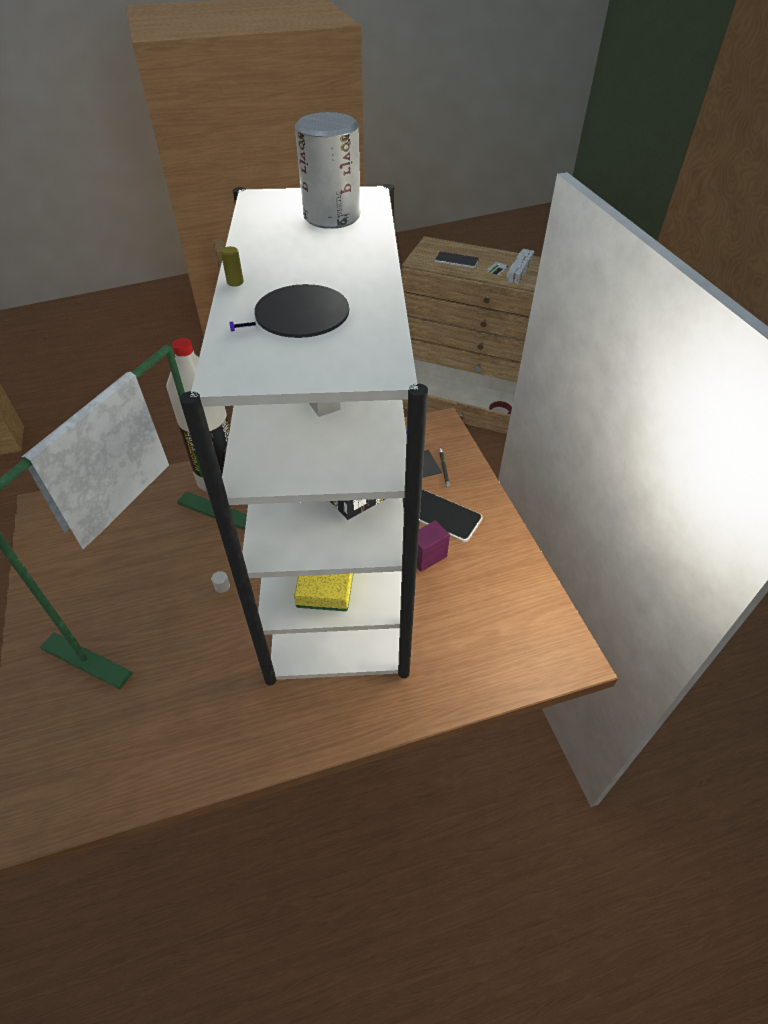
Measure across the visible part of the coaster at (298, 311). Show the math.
Actual span ≈ 9.8 cm
Endpoints: (254, 311), (348, 311)
Apparent span = 348 - 254 = 94 px
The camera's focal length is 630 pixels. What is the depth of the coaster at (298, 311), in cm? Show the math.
Distance from the camera = focal length × actual span / apparent span = 630 × 9.8 / 94 = 65.7 cm
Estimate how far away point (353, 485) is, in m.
0.679
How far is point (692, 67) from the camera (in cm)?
292.8
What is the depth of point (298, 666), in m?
0.976
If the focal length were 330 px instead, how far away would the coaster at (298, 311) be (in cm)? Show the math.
Distance from the camera = focal length × actual span / apparent span = 330 × 9.8 / 94 = 34.4 cm
